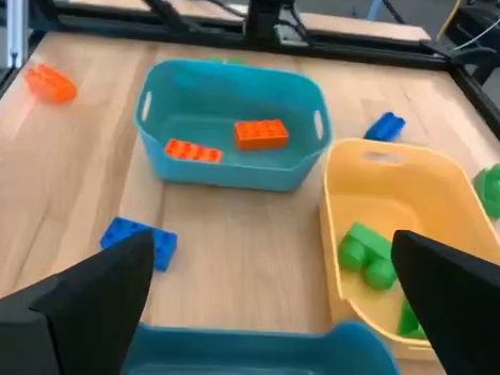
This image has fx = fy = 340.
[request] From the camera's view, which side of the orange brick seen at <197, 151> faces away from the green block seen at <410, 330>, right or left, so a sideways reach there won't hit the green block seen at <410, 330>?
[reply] left
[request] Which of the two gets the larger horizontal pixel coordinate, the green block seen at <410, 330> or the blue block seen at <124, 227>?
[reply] the green block
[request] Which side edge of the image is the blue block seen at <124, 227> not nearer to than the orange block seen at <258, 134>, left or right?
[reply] right
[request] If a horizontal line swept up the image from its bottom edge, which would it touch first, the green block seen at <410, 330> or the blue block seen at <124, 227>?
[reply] the green block
